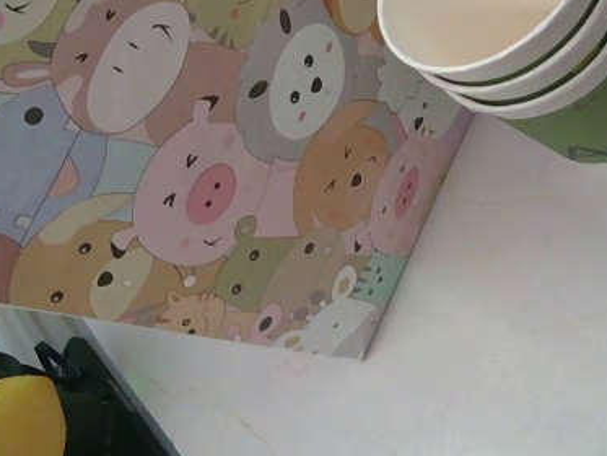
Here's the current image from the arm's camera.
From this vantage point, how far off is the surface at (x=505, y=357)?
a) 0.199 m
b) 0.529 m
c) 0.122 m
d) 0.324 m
d

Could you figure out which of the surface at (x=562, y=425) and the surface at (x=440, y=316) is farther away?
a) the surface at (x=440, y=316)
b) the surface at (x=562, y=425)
a

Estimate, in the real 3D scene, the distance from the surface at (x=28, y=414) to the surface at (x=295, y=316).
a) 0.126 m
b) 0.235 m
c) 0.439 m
b

